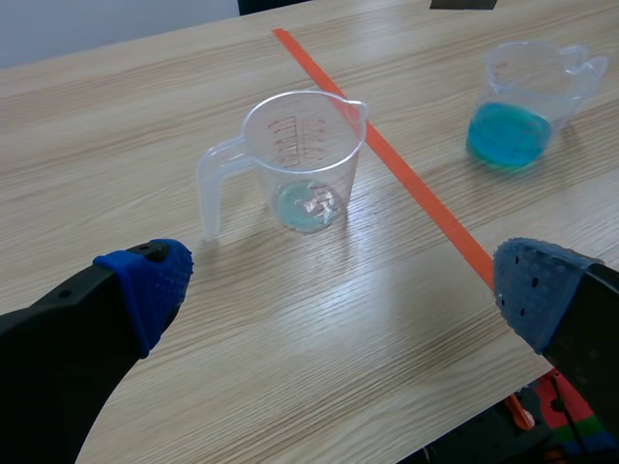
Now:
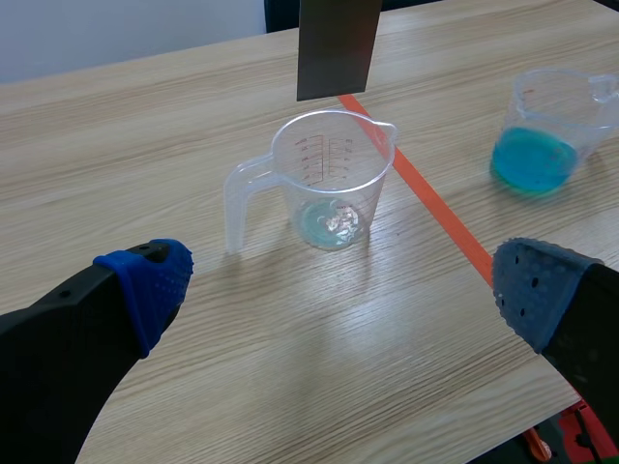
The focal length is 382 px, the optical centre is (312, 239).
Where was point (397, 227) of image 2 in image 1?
[375, 207]
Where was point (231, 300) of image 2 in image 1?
[209, 286]
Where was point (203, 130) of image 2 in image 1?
[176, 116]
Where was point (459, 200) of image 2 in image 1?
[436, 178]
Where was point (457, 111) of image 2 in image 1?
[433, 89]
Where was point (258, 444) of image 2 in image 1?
[240, 427]
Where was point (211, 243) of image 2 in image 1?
[187, 230]
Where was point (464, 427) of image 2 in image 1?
[444, 400]
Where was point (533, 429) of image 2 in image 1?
[514, 397]
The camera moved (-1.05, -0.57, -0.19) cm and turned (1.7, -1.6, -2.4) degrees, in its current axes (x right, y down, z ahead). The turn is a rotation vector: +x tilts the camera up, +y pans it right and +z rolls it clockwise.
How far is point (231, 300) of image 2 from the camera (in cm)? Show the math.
Match in image 1: (209, 286)
Lens distortion: small
Corrected for the turn = (209, 286) rotated by (-1.7, 1.6, 2.4) degrees = (218, 293)
Disparity in x = 218 - 231 = -13 px
Pixels from centre = 218 - 312 = -94 px
Depth = (focal length * move right - pixels from centre * move ahead) / disparity = (382 * (-1.05) - (-94) * (-0.19)) / (-13) = (-401.1 - 17.86) / (-13) = -418.96 / (-13) = 32.2 cm
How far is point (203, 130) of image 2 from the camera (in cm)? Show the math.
Match in image 1: (176, 116)
Lens distortion: small
Corrected for the turn = (176, 116) rotated by (-1.7, 1.6, 2.4) degrees = (194, 124)
Disparity in x = 194 - 203 = -9 px, too small to triangulate
Estimated depth: about 45.2 cm
